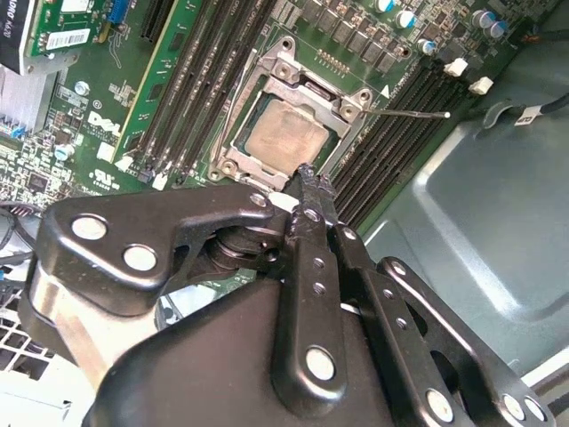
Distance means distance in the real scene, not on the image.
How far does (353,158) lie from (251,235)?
0.472ft

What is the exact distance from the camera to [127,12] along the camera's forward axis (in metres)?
0.190

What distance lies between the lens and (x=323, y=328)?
0.231 ft

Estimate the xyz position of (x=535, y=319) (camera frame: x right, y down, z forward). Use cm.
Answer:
(9.8, 4.2, 13.5)

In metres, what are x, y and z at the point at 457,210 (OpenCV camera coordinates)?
(0.100, -0.001, 0.201)

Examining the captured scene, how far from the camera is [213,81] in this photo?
0.676 feet

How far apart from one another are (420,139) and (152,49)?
17.3cm

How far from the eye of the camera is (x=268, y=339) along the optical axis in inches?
2.77

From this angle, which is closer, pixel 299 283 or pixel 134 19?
pixel 299 283

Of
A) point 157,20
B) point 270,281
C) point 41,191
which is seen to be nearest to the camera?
point 270,281

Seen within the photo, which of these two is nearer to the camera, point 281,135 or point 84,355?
point 84,355

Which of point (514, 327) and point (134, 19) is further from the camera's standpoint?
point (134, 19)

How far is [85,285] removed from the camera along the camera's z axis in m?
0.064

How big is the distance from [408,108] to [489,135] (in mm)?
49

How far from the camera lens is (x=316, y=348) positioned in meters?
0.065

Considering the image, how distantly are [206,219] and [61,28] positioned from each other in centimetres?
11.9

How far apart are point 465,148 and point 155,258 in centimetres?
21.0

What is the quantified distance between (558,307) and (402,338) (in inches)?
3.70

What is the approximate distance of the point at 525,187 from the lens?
0.168 metres

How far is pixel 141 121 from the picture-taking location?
20.0 centimetres

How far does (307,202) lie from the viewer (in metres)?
0.133

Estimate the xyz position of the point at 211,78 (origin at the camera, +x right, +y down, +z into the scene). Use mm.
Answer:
(-42, -78, 206)

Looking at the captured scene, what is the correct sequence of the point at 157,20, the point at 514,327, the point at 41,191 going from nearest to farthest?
the point at 514,327
the point at 157,20
the point at 41,191
